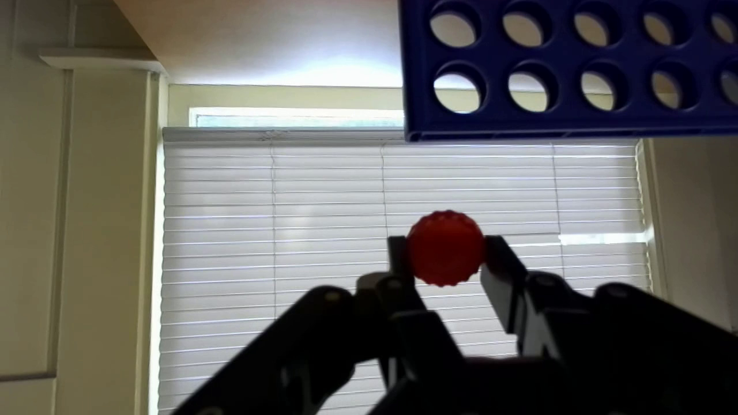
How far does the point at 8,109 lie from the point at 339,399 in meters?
0.710

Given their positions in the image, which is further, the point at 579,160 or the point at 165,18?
the point at 579,160

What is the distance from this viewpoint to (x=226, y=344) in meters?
0.678

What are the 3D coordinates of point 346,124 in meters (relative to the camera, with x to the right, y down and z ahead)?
(-0.046, -0.157, 0.771)

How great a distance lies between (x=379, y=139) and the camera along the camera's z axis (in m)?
0.756

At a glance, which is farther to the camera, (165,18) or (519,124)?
(165,18)

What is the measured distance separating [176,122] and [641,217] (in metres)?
0.890

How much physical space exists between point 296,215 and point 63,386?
0.426 meters

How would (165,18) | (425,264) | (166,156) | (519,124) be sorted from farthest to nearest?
(166,156) → (165,18) → (519,124) → (425,264)

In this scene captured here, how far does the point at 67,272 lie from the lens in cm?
65.3

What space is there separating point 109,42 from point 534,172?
77.5 cm

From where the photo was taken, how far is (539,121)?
19.5cm

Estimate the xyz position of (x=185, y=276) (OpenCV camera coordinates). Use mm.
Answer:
(-300, 106, 685)

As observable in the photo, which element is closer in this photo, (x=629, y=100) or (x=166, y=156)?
(x=629, y=100)

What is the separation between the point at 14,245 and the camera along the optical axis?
2.143 ft

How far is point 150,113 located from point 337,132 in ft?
1.017

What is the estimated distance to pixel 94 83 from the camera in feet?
2.274

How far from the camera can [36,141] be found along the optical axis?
674mm

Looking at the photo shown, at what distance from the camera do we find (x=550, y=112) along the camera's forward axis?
0.196 m

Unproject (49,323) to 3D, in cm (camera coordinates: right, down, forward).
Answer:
(-49.0, 17.1, 64.4)

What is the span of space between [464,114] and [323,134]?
571 millimetres

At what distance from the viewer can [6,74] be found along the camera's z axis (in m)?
0.679

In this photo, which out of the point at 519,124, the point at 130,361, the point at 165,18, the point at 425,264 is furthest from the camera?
the point at 130,361
